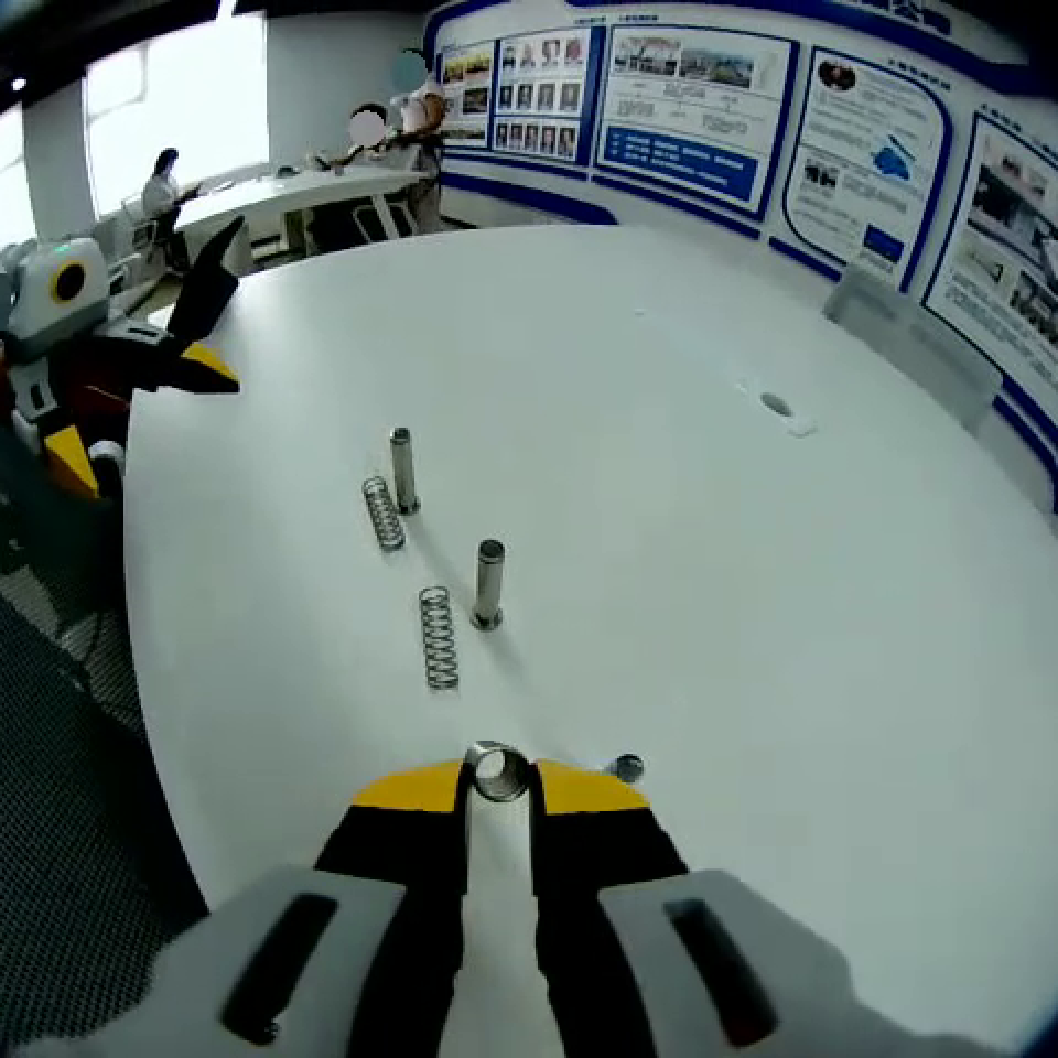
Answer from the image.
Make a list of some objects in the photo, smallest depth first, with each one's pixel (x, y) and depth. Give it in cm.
metal spring: [437, 622], 23.9 cm
metal spring: [384, 519], 27.3 cm
white desk: [199, 219], 125.6 cm
gray mesh chair: [364, 217], 177.6 cm

